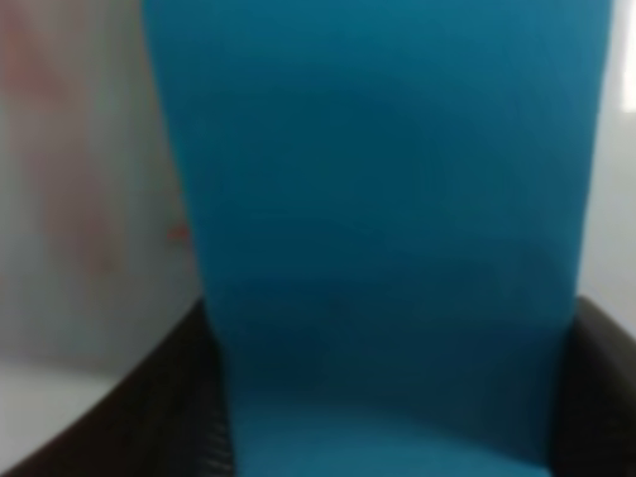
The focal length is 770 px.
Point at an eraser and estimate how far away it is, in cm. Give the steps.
Location: (379, 187)
Edge pixels: (181, 177), (589, 177)
Size in pixels = 589 - 181 = 408 px
Real size ≈ 5.0 cm
Distance from the camera = focal length × real size / size in pixels = 770 × 5.0 / 408 = 9.4 cm
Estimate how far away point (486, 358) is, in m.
0.105
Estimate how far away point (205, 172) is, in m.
0.093
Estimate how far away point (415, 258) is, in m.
0.099
